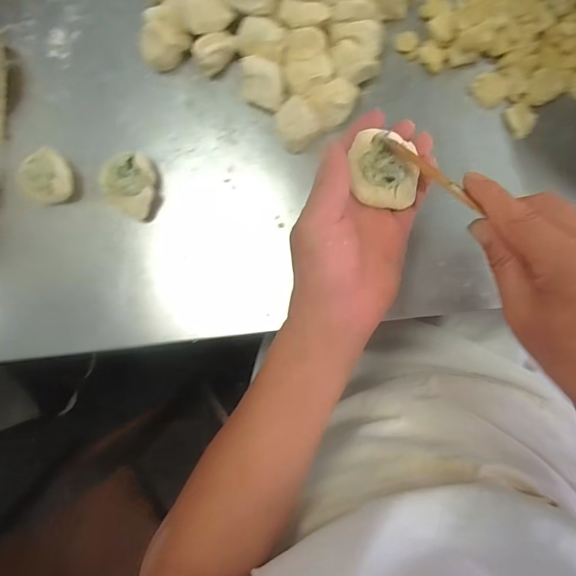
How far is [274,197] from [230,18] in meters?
0.166

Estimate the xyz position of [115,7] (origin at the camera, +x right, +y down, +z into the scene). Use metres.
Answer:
(-0.174, -0.283, 0.429)

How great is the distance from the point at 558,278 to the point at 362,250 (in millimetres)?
115

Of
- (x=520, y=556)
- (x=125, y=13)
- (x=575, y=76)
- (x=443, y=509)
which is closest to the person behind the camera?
(x=520, y=556)

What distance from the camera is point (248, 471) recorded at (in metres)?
0.303

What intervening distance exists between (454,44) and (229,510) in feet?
1.419

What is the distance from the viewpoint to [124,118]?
1.401 feet

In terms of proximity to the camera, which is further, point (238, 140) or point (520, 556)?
point (238, 140)

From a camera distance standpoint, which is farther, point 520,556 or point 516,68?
point 516,68

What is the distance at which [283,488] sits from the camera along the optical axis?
31.2 centimetres

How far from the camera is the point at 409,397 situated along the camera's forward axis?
17.46 inches

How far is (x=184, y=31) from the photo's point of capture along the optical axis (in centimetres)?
39.5

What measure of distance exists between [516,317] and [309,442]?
0.539 ft

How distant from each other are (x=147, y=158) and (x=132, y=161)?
1.4cm

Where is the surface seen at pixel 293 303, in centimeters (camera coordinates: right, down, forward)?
(0.4, 1.1, 29.2)

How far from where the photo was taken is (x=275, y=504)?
0.314m

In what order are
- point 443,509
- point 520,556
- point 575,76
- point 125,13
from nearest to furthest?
point 520,556 → point 443,509 → point 575,76 → point 125,13

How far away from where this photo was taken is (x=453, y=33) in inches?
14.88

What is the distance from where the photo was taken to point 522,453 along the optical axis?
15.86 inches

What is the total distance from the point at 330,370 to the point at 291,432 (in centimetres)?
5.2

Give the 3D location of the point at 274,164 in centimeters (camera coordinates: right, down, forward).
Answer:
(-1.3, -12.3, 42.3)

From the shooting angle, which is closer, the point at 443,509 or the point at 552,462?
the point at 443,509

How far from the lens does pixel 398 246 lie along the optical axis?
12.40 inches
